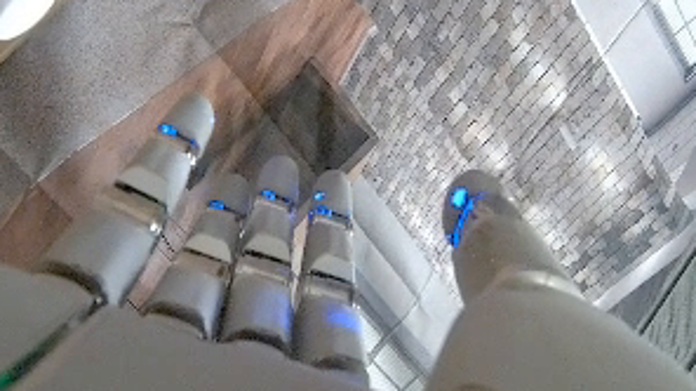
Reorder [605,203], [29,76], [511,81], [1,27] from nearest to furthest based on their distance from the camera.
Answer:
[1,27], [29,76], [511,81], [605,203]

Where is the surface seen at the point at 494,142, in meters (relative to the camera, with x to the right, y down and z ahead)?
(0.202, -0.066, 0.713)

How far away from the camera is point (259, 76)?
23.31 inches

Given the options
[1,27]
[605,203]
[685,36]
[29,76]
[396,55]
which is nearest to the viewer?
[1,27]

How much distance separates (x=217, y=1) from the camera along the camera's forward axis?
1.882 ft

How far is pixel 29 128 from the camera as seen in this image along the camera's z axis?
499 mm

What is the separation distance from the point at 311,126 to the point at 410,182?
5.70 inches

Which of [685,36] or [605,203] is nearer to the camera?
[605,203]

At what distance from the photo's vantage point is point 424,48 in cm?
66.8

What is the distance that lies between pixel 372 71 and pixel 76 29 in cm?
31.9

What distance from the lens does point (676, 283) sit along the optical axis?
1722mm

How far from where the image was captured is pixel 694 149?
0.866 meters

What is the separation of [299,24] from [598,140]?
48.0 centimetres

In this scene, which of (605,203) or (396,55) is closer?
(396,55)

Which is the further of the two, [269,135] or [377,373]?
[377,373]

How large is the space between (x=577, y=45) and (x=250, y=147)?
50.2cm

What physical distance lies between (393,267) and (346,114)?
0.184 meters

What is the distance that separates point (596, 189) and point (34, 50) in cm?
73.9

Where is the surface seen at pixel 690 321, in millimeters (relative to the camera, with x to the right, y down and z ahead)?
(1062, 362, 1588)

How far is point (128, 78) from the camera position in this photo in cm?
53.5

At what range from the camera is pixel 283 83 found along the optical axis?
60.0cm

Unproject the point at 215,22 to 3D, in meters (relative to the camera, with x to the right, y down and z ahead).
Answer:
(-0.144, -0.173, 0.575)

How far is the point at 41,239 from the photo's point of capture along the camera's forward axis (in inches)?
19.88
